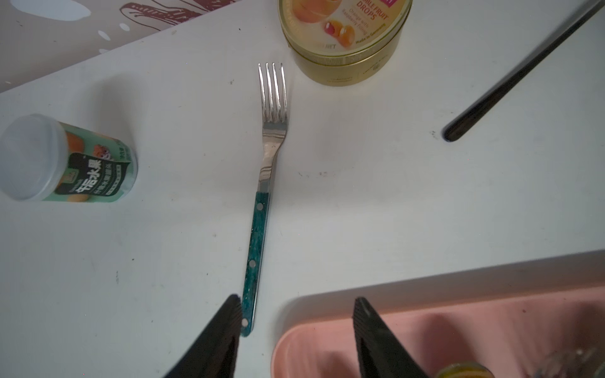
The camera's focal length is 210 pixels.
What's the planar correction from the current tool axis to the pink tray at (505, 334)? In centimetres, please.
Move the gripper 13.9 centimetres to the right and 6.1 centimetres down.
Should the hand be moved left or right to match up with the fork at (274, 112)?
I'm going with left.
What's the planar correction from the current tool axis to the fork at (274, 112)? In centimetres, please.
Aligning the claw with the fork at (274, 112) in gripper coordinates takes 2.3 centimetres to the left and 5.5 centimetres up.
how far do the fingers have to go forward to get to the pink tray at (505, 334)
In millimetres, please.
Close to 23 millimetres.
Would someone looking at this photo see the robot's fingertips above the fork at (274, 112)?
No.
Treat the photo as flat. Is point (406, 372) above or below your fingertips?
Point (406, 372) appears below the fingertips in the photo.
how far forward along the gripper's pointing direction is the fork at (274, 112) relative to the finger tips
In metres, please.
Estimated 0.145 metres.
